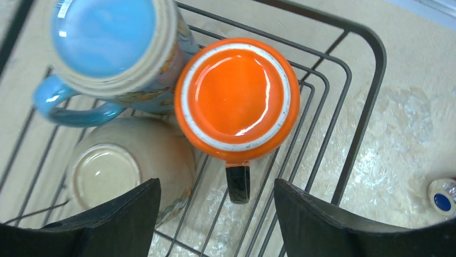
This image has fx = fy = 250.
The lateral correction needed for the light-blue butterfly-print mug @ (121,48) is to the left.
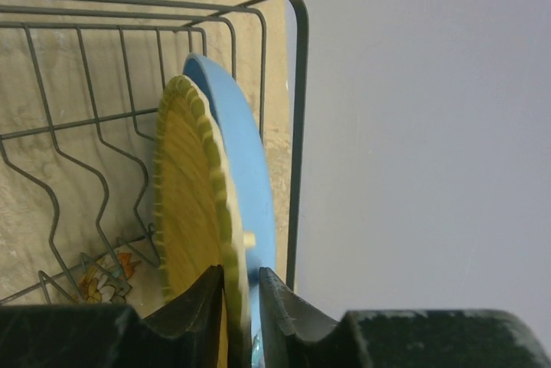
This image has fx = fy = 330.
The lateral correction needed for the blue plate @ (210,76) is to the left.
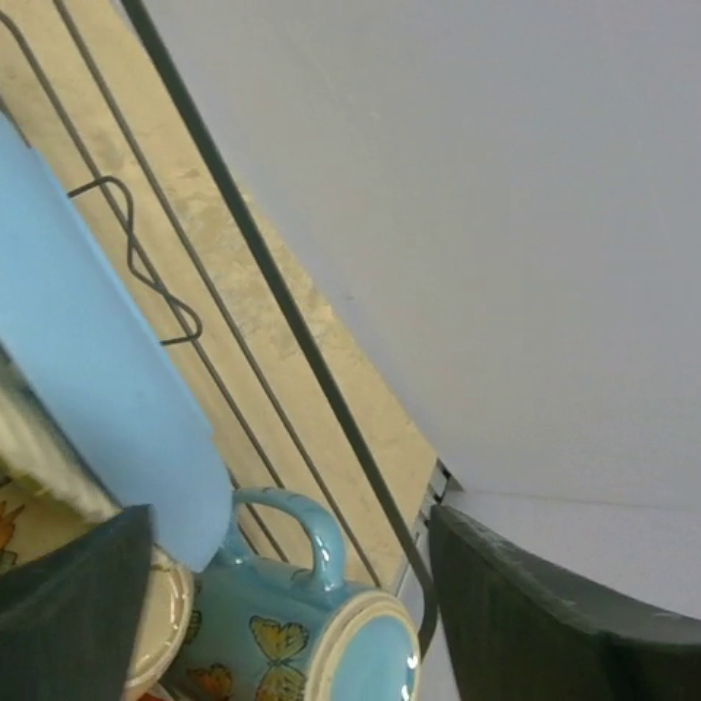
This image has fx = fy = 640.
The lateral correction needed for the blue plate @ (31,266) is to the left.
